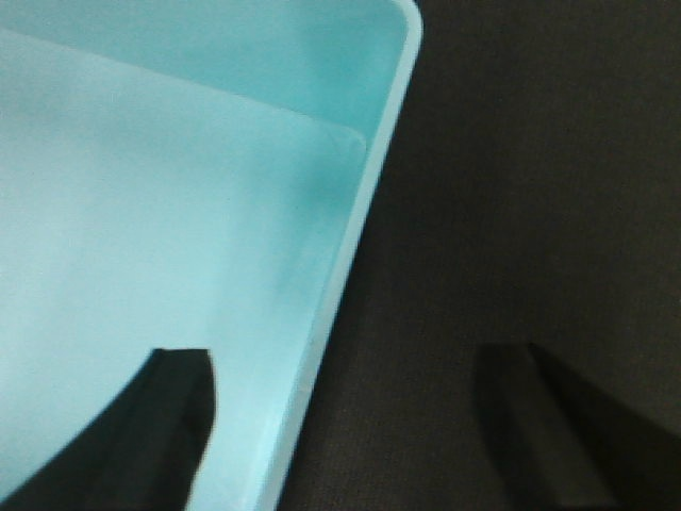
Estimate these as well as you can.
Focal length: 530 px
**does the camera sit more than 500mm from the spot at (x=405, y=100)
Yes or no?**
no

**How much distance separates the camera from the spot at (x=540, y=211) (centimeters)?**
24.0cm

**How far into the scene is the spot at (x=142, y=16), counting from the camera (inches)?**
8.6in

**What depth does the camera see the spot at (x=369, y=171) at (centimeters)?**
15.3cm

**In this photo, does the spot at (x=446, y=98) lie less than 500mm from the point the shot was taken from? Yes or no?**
yes

